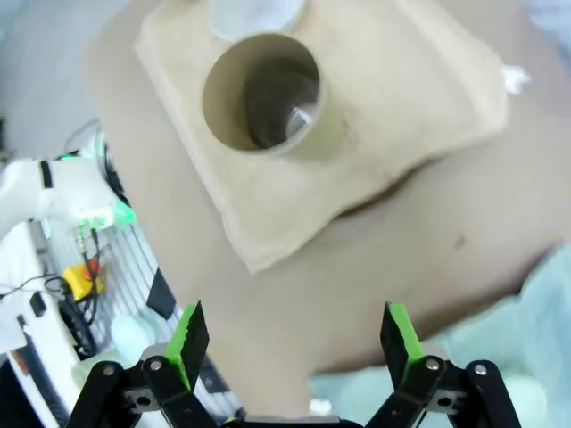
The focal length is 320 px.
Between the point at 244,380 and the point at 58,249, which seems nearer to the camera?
the point at 244,380

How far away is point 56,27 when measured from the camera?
150.1cm

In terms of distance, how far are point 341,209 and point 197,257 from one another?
197 millimetres

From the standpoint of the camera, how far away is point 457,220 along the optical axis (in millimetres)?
305

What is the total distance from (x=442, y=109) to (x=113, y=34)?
52.4 cm

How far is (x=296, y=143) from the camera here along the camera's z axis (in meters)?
0.188

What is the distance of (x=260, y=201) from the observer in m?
0.360

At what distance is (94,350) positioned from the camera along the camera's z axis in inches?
26.23

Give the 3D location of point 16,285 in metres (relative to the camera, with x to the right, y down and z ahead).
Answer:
(-0.813, 0.191, 0.705)

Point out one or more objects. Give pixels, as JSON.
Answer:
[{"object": "tan tumbler", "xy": [263, 93]}]

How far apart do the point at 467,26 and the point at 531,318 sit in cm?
33.2

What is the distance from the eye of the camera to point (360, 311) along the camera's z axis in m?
0.346

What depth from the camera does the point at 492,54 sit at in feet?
0.891

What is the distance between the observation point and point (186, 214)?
1.327ft

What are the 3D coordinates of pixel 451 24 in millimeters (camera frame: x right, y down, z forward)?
(181, -221, 283)

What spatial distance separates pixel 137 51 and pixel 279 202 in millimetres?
339

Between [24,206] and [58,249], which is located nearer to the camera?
[24,206]

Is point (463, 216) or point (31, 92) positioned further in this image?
point (31, 92)
